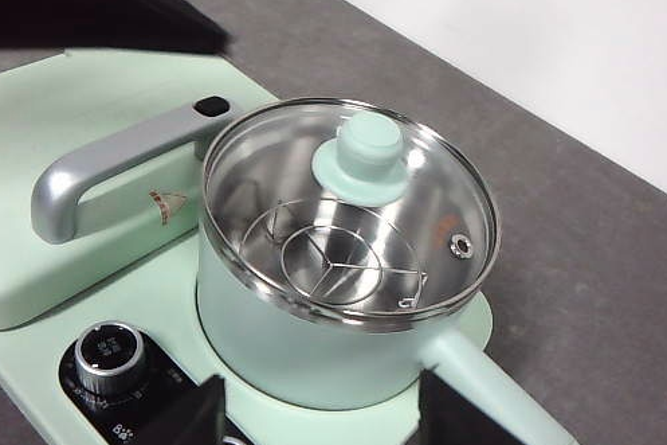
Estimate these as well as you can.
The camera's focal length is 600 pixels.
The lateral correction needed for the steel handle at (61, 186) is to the left.
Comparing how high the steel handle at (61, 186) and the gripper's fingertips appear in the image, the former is higher.
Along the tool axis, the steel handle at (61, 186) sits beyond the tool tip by 0.197 m.
